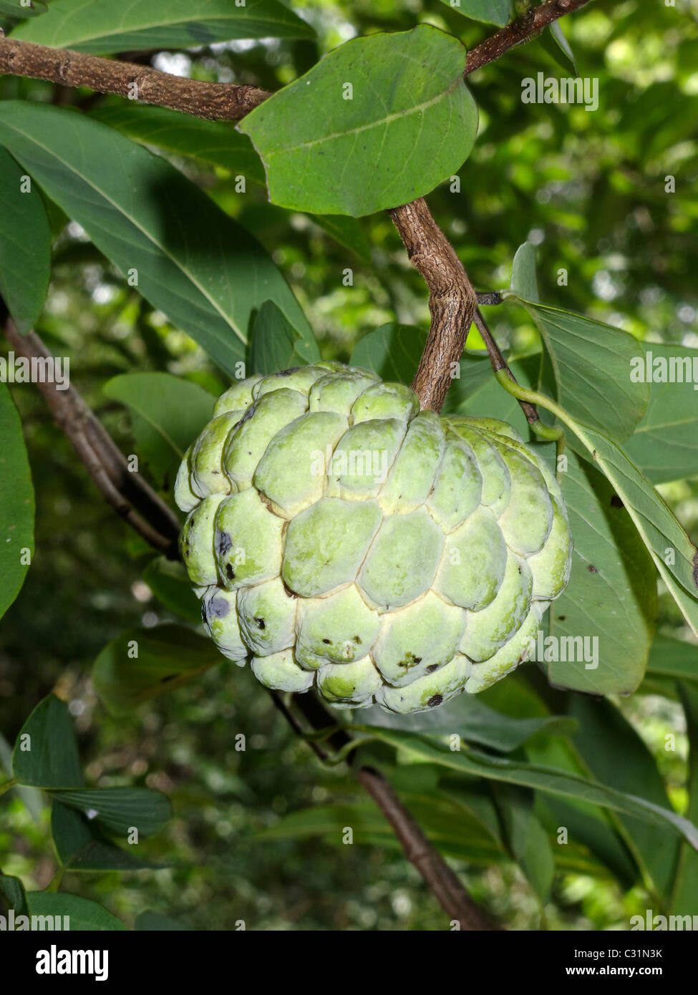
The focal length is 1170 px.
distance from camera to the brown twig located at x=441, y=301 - 243 millimeters
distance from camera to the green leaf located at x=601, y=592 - 301 millimeters
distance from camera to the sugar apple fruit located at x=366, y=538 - 232 millimeters
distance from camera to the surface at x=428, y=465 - 235 millimeters
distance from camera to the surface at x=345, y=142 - 237 millimeters
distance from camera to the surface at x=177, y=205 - 357 millimeters
